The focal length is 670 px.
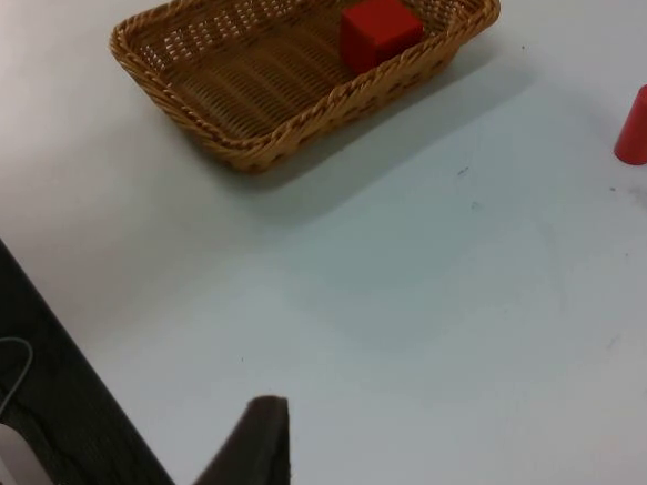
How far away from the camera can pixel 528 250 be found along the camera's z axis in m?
0.488

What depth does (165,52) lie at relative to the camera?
583 millimetres

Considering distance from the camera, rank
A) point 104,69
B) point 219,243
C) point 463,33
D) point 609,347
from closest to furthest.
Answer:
point 609,347 → point 219,243 → point 463,33 → point 104,69

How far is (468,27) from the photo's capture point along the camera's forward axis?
558mm

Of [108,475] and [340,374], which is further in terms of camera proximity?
[108,475]

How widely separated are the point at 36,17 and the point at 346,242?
42.0cm

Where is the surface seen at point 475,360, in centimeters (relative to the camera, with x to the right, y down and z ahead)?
(9.7, 7.5, 43.2)

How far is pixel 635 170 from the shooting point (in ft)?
1.761

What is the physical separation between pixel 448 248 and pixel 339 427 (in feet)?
0.524

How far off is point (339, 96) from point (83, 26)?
30.9cm

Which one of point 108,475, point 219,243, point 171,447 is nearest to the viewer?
point 171,447

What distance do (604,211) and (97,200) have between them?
38.4 centimetres

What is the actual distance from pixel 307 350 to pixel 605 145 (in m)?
0.303

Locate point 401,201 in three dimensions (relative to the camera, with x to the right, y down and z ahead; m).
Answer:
(0.060, -0.032, 0.520)

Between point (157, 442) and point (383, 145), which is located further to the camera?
point (383, 145)

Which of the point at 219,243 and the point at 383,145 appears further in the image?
the point at 383,145

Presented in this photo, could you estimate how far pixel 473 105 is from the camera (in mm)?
588

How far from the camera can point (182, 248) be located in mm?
493

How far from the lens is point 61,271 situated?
48.3cm

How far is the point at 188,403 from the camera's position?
1.364 ft

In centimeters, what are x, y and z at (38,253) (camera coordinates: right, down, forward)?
(-20.7, 0.8, 49.3)

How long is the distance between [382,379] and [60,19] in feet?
1.631

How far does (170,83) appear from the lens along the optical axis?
1.935ft
